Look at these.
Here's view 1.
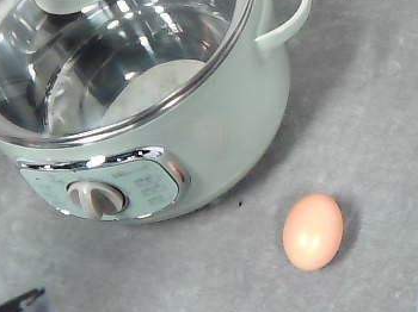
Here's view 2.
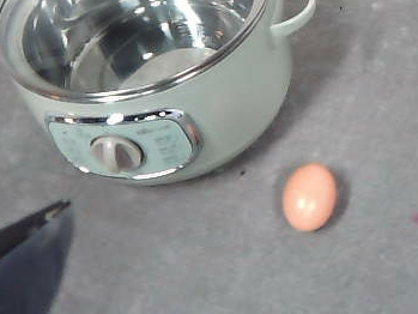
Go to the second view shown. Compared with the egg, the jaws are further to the left in the image.
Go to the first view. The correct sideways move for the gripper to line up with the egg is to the right.
